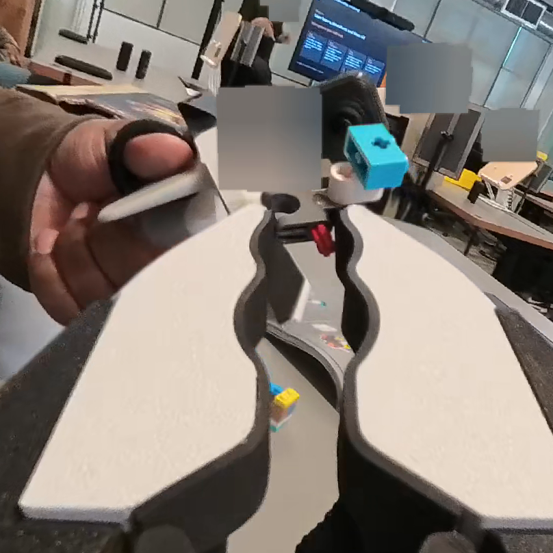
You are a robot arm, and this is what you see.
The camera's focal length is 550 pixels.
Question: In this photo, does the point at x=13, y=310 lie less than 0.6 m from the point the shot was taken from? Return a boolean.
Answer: True

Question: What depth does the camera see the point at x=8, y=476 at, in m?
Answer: Around 0.070 m.

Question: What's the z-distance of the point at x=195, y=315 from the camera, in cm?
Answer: The camera is 9.3 cm from the point at x=195, y=315.

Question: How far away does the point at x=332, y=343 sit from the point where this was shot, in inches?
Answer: It's 15.5 in away.

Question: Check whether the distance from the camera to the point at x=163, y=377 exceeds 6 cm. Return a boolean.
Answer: True

